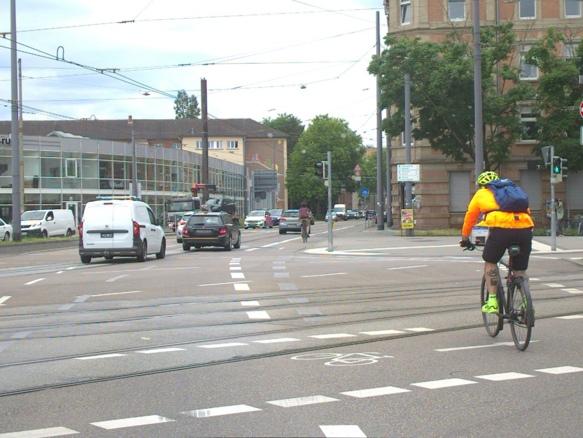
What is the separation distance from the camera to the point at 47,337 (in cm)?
1358

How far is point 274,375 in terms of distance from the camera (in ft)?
33.4

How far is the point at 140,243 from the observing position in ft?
113

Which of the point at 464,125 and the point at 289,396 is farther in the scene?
the point at 464,125

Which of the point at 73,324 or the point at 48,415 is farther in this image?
the point at 73,324

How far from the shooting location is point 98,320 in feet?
51.6

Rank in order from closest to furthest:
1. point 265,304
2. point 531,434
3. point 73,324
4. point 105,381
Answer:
1. point 531,434
2. point 105,381
3. point 73,324
4. point 265,304

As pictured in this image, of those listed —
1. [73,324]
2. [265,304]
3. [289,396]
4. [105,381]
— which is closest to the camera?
[289,396]

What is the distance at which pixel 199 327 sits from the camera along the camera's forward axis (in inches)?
577

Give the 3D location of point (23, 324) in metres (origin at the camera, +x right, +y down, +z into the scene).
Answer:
(-3.27, 1.27, 15.21)

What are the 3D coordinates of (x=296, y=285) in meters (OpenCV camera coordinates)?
(0.09, 1.19, 22.27)

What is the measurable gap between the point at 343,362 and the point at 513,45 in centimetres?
5525

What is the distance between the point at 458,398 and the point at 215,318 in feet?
21.5

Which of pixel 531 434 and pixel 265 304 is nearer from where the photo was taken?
pixel 531 434

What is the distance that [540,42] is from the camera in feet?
235

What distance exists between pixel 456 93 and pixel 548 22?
13.1 m

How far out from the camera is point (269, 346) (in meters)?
12.3

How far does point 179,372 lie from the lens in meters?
10.6

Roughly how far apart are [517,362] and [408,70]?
54.3 metres

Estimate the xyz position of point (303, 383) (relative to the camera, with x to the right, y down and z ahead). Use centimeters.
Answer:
(10, 131, 1002)

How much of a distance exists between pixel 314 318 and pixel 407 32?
195 feet

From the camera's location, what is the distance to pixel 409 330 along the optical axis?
13771 mm

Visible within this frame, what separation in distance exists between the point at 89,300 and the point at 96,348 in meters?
6.99
